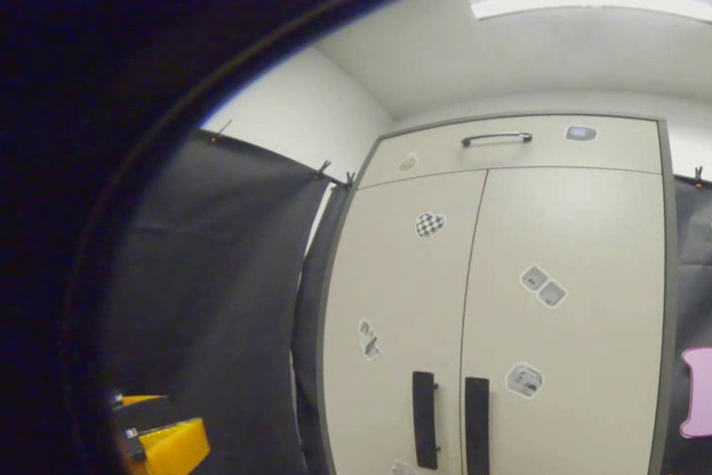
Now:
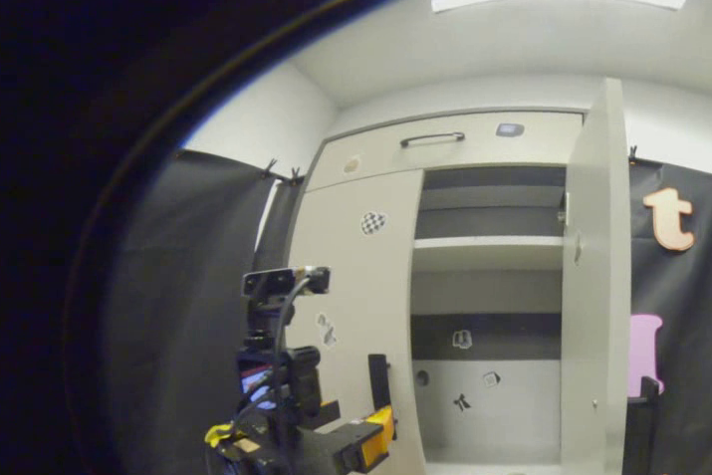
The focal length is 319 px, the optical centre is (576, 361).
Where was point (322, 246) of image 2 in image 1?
[372, 247]
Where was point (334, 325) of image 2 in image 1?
[377, 334]
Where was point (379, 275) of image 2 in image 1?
[433, 282]
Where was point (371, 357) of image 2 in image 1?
[417, 376]
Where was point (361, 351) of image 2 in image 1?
[406, 366]
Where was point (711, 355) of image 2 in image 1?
out of view
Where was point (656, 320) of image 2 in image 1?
out of view
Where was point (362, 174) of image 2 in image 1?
[420, 173]
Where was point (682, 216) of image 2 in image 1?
out of view
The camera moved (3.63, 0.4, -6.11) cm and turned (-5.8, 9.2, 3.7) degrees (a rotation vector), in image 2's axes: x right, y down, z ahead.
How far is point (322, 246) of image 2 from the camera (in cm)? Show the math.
Match in image 1: (372, 247)
Lens distortion: too large to triangulate
Depth ≈ 37.2 cm
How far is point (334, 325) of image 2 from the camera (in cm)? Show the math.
Match in image 1: (377, 334)
Lens distortion: too large to triangulate
Depth ≈ 39.5 cm
